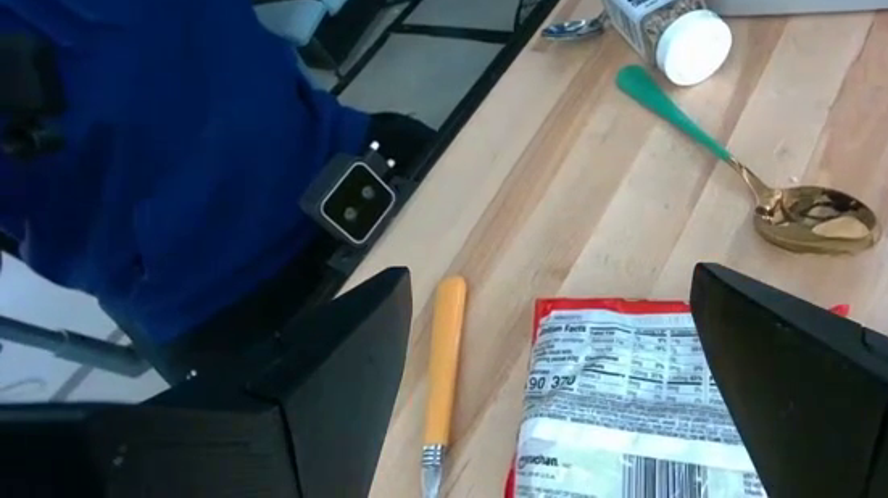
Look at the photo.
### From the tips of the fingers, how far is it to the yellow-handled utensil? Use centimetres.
18.8

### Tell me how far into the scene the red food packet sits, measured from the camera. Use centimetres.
21.1

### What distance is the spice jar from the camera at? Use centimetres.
32.5

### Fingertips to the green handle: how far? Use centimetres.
23.4

